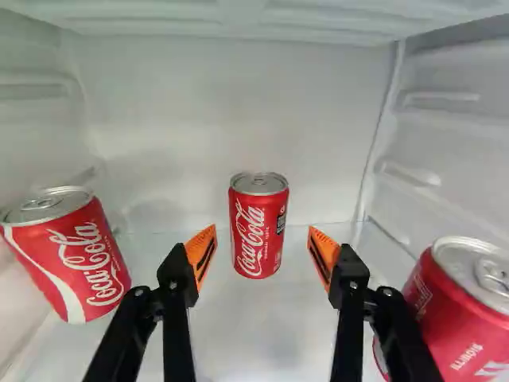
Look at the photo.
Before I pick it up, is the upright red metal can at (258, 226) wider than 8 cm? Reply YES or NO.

NO

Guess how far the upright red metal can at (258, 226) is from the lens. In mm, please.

169

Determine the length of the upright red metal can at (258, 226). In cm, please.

11.0

